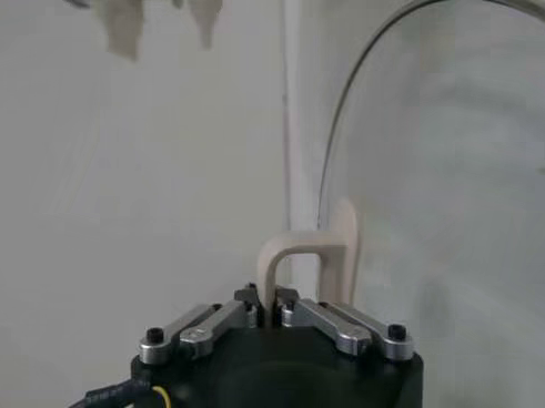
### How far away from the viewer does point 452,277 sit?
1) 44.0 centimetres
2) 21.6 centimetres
2

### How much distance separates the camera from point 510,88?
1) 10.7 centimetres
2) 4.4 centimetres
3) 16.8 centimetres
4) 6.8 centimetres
3

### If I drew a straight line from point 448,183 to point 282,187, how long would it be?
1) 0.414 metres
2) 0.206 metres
1

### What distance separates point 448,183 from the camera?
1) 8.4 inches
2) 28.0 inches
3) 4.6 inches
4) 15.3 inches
1

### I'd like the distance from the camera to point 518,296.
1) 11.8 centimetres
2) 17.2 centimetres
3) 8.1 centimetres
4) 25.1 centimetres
2

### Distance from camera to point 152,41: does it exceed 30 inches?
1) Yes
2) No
2

